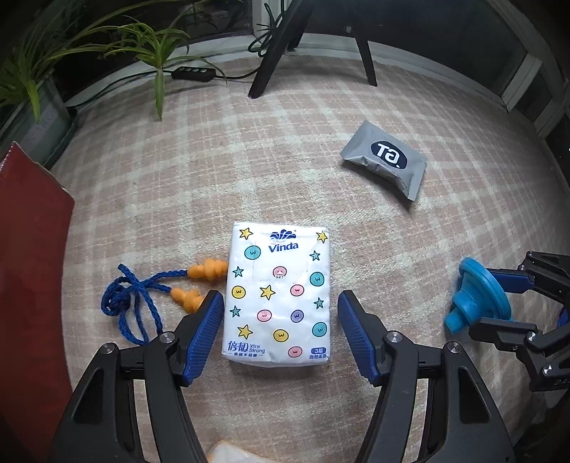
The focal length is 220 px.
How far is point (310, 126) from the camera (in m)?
0.186
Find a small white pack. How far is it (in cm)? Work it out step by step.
Pixel: (278, 301)
Endpoints: (226, 292), (329, 299)
Size in the image = √((329 - 226)² + (299 - 292)²) = 103 px
True size ≈ 5.1 cm
Depth = focal length · true size / size in the image = 220 · 5.1 / 103 = 10.9 cm
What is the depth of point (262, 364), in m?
0.096
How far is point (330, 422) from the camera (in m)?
0.101
